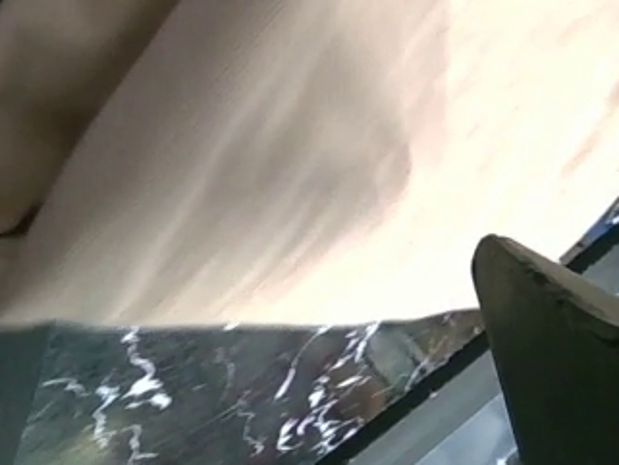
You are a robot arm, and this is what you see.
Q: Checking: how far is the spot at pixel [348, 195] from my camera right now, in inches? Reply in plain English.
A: 6.1 in.
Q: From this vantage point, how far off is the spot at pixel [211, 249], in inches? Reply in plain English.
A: Somewhere near 5.3 in.
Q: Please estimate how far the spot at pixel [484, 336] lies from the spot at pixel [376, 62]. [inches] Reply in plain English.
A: Somewhere around 14.2 in.
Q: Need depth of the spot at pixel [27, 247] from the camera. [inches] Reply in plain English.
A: Maybe 4.5 in.
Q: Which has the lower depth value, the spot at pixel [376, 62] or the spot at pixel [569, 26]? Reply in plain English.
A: Pretty sure it's the spot at pixel [376, 62].
